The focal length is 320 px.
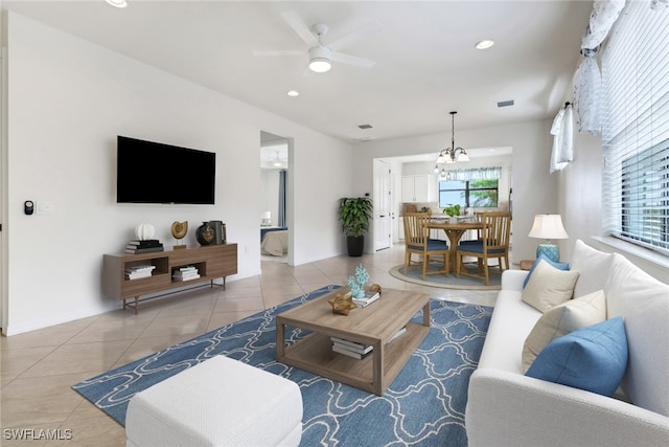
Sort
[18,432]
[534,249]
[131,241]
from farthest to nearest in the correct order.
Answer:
[534,249] > [131,241] > [18,432]

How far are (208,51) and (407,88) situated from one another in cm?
241

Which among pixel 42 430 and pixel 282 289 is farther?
pixel 282 289

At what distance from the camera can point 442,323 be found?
9.45ft

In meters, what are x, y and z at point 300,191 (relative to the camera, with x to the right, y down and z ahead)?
(-0.64, -0.61, 6.05)

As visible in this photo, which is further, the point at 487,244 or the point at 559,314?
the point at 487,244

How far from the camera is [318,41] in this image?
283 centimetres

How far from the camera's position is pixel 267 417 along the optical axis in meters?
1.10

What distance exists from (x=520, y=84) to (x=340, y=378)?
411 centimetres

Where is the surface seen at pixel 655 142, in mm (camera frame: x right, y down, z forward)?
(1780, -446, 1768)

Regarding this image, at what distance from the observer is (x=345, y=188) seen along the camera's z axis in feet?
24.6

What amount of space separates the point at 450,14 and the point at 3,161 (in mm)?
3897

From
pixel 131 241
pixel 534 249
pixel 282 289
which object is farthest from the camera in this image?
pixel 534 249

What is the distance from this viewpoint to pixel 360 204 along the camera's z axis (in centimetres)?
708

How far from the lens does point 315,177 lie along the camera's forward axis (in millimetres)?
6441

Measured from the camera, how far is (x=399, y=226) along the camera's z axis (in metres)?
9.88

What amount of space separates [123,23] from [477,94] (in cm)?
412

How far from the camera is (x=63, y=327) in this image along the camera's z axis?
9.37 ft

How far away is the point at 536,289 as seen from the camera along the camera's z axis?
2.16m

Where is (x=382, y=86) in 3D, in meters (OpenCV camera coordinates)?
(0.61, -1.75, 4.09)

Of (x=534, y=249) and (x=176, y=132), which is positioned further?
(x=534, y=249)

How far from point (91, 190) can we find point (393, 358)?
3216 mm

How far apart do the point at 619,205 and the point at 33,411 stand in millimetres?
3961
